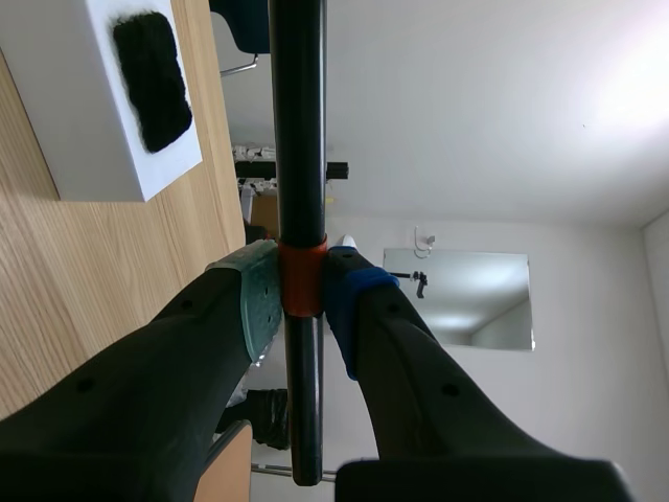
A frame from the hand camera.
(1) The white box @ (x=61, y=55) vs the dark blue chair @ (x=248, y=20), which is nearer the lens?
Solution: the white box
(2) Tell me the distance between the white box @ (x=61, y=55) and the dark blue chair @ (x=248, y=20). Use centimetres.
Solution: 75.6 cm
